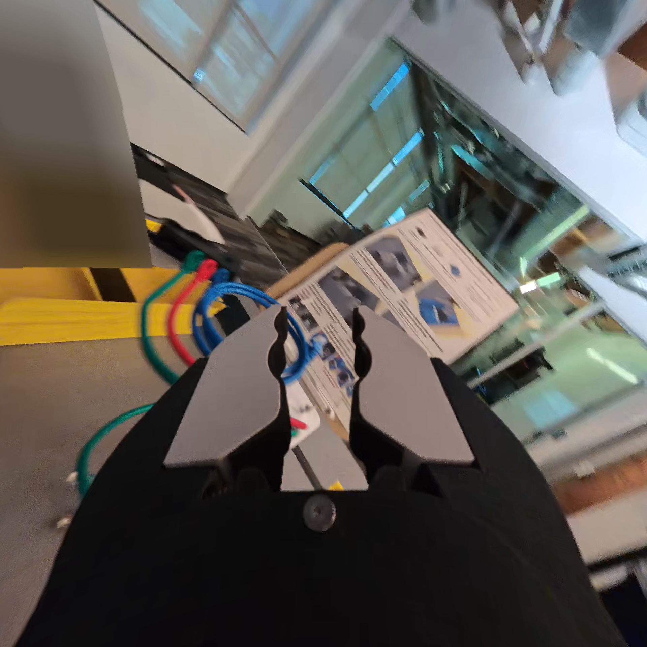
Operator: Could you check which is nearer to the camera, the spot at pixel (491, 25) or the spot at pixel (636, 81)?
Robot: the spot at pixel (636, 81)
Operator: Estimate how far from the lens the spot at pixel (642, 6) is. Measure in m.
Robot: approximately 1.51 metres
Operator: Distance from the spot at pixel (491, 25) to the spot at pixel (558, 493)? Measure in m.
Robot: approximately 3.98 metres
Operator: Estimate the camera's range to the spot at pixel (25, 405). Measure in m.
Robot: approximately 0.30 metres
